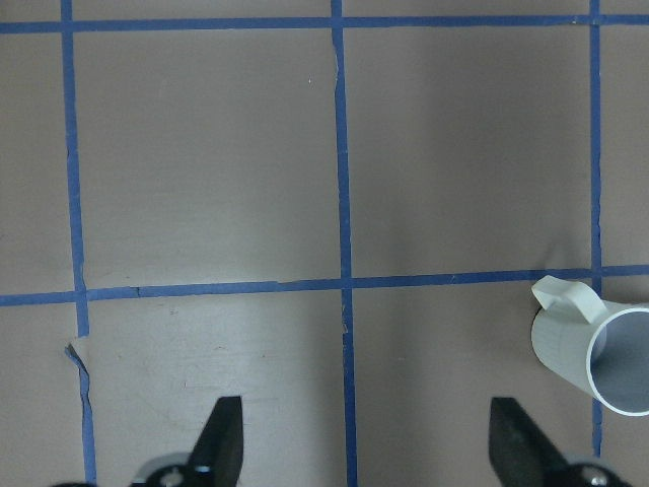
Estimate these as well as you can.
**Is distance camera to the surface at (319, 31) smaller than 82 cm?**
Yes.

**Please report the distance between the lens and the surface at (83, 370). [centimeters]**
I'd estimate 42.5 cm.

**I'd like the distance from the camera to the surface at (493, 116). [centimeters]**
About 43.7 cm.

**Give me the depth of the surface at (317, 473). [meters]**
I'd say 0.441 m.

